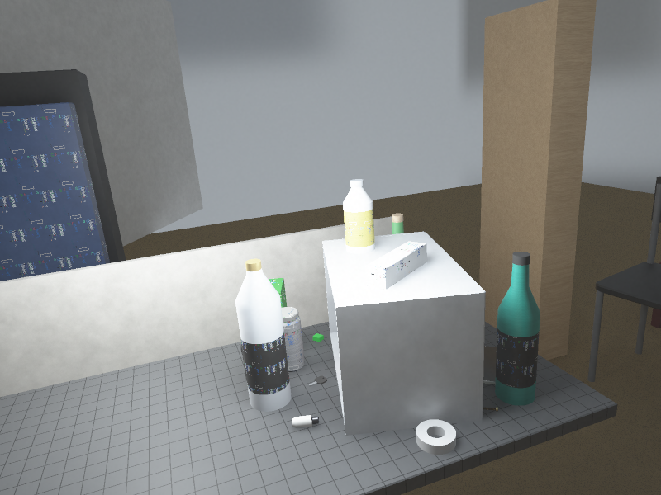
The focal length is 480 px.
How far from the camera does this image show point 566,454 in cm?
170.6

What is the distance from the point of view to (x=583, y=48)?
6.207ft

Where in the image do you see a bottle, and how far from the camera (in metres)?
[359,219], 1.055 metres

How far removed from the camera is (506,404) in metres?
0.941

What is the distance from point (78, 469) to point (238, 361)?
407 mm

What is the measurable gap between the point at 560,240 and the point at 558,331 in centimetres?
45.4

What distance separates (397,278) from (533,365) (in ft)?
1.030

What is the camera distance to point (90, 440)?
92.9 centimetres

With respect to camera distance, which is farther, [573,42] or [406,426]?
[573,42]

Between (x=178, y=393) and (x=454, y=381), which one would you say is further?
(x=178, y=393)

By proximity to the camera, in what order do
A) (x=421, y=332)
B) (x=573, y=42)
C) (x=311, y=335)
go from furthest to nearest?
1. (x=573, y=42)
2. (x=311, y=335)
3. (x=421, y=332)

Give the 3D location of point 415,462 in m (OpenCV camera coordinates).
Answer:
(0.144, 0.366, 0.812)

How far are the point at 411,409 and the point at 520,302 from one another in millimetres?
283

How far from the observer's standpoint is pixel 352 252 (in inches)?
42.70

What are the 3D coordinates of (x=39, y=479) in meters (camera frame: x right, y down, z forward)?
(-0.512, 0.409, 0.839)

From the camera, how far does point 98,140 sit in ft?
7.841

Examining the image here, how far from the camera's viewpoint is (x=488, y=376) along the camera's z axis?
3.352ft

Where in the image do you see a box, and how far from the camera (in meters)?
(396, 265), 0.886 meters

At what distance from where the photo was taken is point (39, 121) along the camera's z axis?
1770 mm
